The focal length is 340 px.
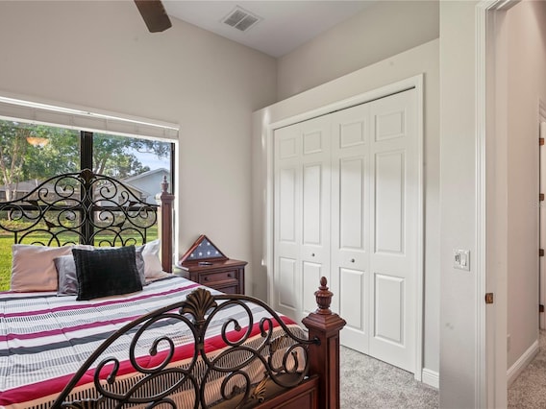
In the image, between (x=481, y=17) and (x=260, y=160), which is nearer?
(x=481, y=17)

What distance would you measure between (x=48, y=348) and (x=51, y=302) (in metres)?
0.81

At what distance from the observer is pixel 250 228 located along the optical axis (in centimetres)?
407

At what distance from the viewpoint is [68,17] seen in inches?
108

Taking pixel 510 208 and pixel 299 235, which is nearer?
pixel 510 208

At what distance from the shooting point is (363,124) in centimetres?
297

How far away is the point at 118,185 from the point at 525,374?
3719 mm

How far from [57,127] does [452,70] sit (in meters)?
2.97

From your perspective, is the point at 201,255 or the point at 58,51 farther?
the point at 201,255

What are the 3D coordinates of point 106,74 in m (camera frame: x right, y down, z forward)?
(-1.50, -1.17, 2.97)

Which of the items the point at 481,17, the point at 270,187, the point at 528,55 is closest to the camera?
the point at 481,17

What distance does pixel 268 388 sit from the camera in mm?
1399

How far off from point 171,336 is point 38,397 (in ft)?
1.71

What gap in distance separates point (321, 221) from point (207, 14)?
2.37 m

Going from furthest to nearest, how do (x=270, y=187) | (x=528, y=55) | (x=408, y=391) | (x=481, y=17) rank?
1. (x=270, y=187)
2. (x=528, y=55)
3. (x=408, y=391)
4. (x=481, y=17)

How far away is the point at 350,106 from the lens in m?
3.07

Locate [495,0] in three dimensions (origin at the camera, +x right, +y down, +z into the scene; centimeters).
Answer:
(113, -104, 177)

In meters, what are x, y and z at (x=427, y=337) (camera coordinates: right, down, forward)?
(1.12, 0.97, 2.50)

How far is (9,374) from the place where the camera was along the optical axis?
44.3 inches

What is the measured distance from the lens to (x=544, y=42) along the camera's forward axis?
3.22m

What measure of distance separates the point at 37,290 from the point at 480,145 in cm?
292

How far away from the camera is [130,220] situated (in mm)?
3139

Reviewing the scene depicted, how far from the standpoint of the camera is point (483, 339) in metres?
1.82
